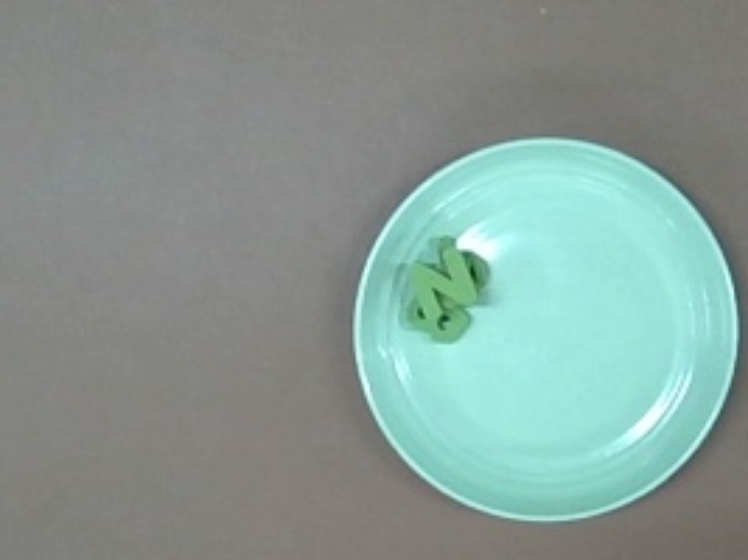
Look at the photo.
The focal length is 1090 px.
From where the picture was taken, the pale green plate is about 59 centimetres away.
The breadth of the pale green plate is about 20 centimetres.
